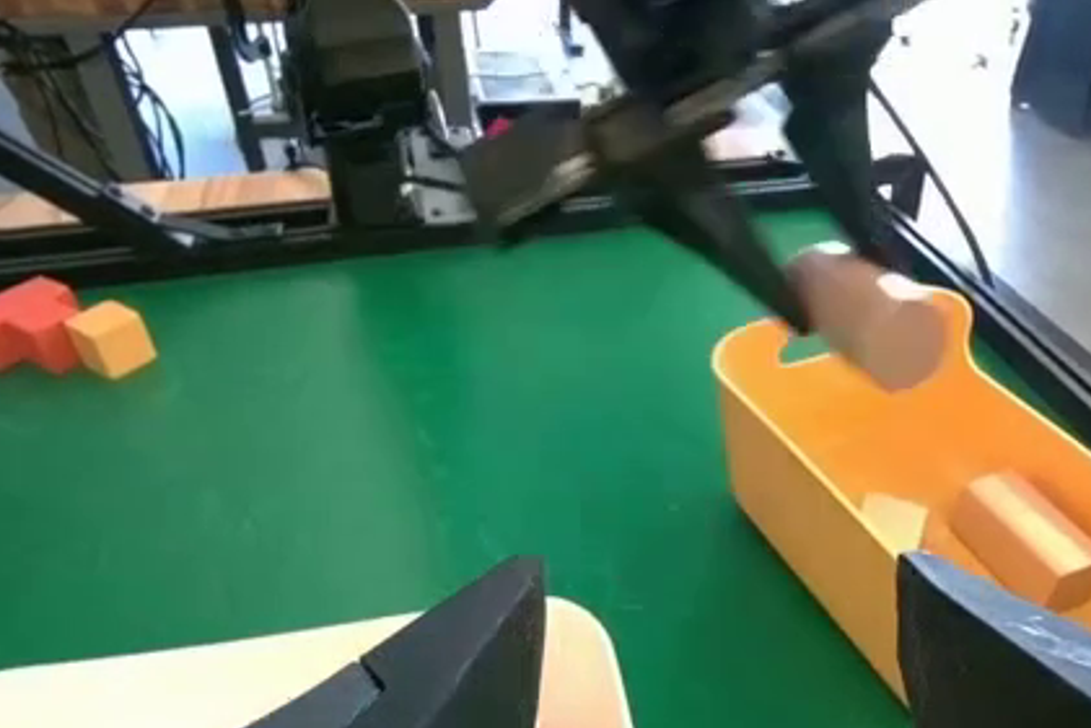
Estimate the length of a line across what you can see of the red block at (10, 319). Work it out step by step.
Real size: about 4.6 cm
Edges: (10, 288), (10, 364)
Apparent size = 364 - 288 = 76 px
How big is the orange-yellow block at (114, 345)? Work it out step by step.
Real size: about 4.3 cm
Edges: (94, 305), (128, 372)
Apparent size = sqrt((128 - 94)^2 + (372 - 305)^2) = 75 px
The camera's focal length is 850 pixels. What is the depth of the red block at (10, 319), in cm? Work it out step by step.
Distance = focal length * real size / apparent size = 850 * 4.6 / 76 = 51.4 cm
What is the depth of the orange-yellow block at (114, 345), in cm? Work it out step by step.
Distance = focal length * real size / apparent size = 850 * 4.3 / 75 = 48.7 cm
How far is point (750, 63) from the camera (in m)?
0.244
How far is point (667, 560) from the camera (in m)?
0.376
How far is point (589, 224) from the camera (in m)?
0.620
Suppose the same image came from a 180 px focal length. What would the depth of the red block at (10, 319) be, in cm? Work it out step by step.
Distance = focal length * real size / apparent size = 180 * 4.6 / 76 = 10.9 cm
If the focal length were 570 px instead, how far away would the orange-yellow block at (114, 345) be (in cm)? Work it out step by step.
Distance = focal length * real size / apparent size = 570 * 4.3 / 75 = 32.7 cm
